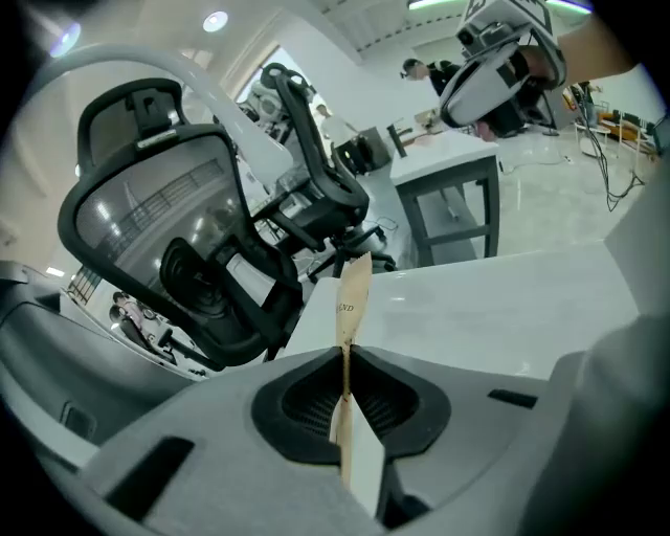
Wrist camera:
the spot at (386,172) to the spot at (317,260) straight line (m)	2.31
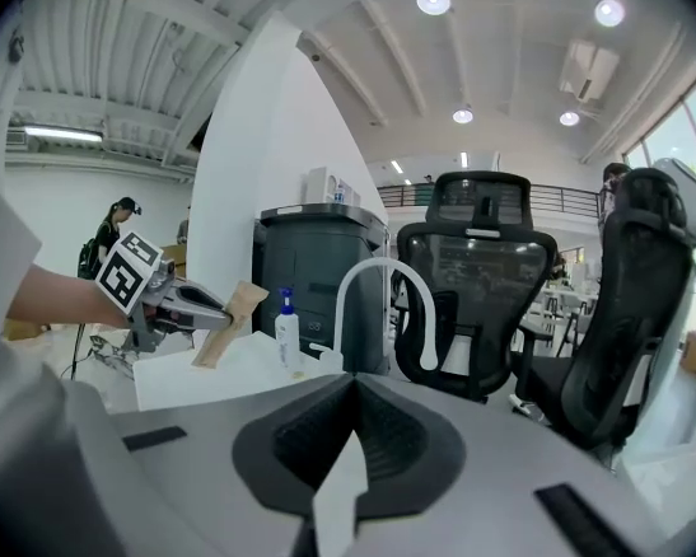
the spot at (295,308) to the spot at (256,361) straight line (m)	0.29
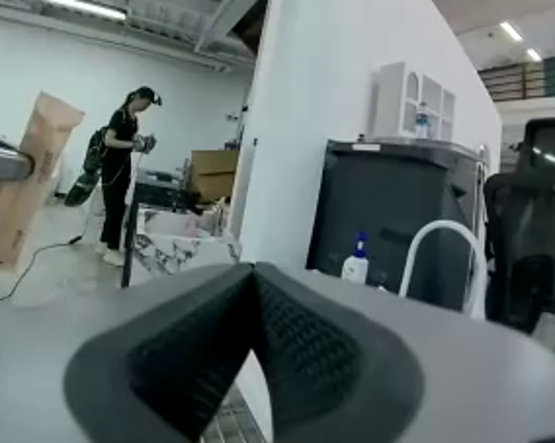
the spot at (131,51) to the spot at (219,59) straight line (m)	1.34
